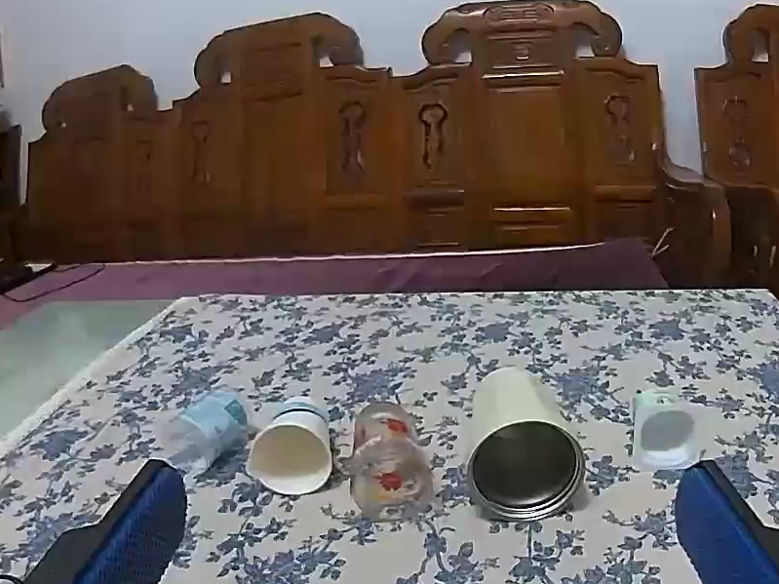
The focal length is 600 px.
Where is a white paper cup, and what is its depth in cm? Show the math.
Position in the image: (289, 454)
Opposite edges: (266, 424), (329, 477)
Apparent span = √((329 - 266)² + (477 - 424)²) = 82 px
Actual span ≈ 7.1 cm
Depth = focal length × actual span / apparent span = 600 × 7.1 / 82 = 52.0 cm
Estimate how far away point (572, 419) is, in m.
0.576
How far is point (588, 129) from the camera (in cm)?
145.8
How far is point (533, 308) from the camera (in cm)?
84.9
